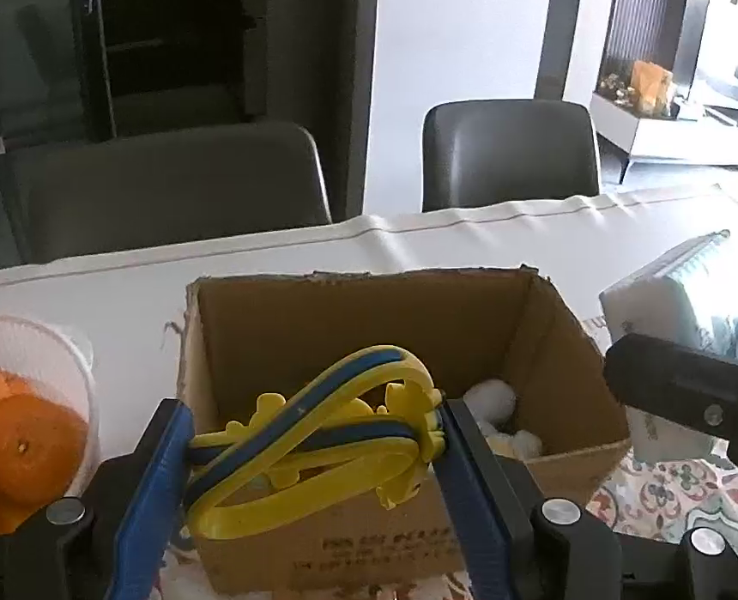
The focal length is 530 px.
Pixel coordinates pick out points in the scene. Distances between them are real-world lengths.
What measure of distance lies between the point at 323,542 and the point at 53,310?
0.403m

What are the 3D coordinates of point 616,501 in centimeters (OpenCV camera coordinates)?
(20.6, 16.5, 37.8)

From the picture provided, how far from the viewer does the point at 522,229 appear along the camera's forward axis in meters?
0.684

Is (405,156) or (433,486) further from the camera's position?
(405,156)

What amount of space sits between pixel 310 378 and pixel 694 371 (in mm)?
295

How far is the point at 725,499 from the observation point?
376 millimetres

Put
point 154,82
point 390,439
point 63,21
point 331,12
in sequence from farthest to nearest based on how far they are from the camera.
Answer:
point 154,82
point 331,12
point 63,21
point 390,439

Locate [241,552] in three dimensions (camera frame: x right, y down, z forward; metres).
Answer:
(-0.064, 0.133, 0.249)

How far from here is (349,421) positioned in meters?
0.105

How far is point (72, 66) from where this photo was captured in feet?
3.747

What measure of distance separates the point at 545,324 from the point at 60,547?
12.94 inches

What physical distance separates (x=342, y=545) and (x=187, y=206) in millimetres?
455

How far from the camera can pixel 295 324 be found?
340 millimetres

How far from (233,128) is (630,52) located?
110.87 inches

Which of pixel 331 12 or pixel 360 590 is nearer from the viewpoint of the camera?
pixel 360 590

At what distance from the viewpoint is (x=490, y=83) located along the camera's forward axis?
1.526m

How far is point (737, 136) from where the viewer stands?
2644mm

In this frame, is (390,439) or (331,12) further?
(331,12)

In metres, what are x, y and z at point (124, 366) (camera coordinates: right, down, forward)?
(-0.220, 0.063, 0.441)

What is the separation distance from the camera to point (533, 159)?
2.648 feet

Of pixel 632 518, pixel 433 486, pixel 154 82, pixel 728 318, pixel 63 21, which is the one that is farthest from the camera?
pixel 154 82

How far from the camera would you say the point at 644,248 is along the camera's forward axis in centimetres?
68.6

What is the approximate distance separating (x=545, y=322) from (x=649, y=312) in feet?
0.754
